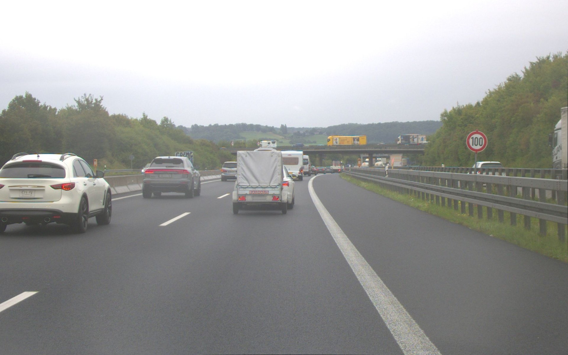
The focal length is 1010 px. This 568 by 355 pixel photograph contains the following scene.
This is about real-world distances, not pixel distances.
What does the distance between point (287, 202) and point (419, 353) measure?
64.7 feet

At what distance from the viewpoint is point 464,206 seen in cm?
3052

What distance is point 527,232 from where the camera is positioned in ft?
66.6

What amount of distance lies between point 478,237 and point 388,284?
26.2ft

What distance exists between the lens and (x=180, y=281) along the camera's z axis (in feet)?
41.6

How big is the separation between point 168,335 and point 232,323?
0.84m

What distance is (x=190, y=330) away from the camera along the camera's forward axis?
9021mm

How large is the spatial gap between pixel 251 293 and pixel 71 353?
3.72 meters

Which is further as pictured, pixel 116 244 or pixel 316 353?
pixel 116 244

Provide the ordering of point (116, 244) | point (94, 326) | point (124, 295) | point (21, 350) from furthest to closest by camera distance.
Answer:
point (116, 244) → point (124, 295) → point (94, 326) → point (21, 350)

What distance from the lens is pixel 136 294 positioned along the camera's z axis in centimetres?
1127

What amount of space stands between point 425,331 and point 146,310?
9.64 ft

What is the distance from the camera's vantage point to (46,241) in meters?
19.5

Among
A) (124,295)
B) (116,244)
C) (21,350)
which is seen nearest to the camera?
(21,350)

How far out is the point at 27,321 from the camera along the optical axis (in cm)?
949

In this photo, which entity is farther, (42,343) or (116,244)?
(116,244)

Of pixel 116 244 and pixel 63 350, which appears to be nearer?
pixel 63 350

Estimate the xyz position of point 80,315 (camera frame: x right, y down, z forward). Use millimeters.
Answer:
(-1961, 1368, 9856)

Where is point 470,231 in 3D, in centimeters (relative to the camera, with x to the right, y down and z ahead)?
(405, 124, 2183)

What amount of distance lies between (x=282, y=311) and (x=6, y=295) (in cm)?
320

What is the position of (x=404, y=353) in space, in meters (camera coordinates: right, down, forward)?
(0.97, 1.42, 8.08)

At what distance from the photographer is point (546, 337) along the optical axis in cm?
882

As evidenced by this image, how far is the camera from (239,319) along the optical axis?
971cm
